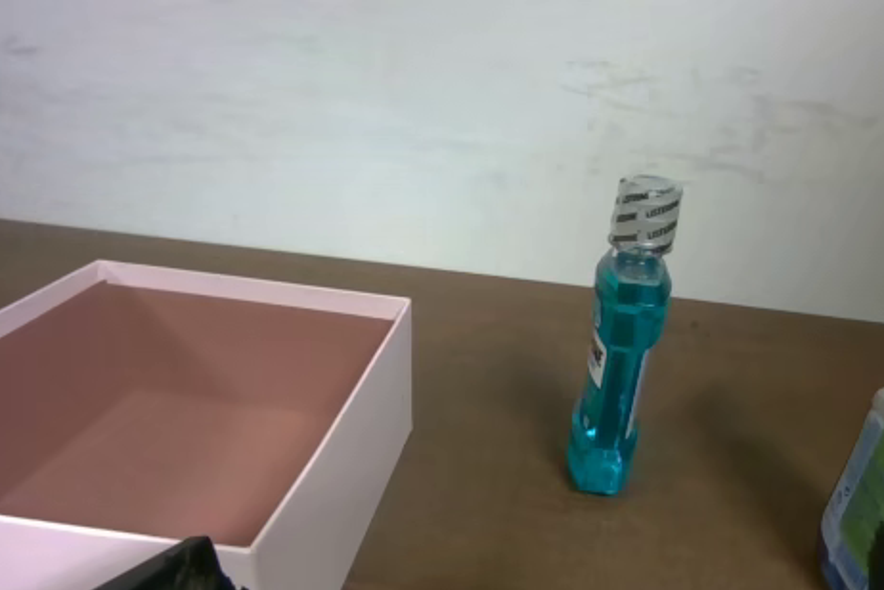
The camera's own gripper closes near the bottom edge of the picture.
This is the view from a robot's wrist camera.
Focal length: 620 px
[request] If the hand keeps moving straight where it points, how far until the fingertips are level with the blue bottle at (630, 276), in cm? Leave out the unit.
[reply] 21
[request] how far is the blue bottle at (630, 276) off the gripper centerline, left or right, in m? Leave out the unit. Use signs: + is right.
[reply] +0.05
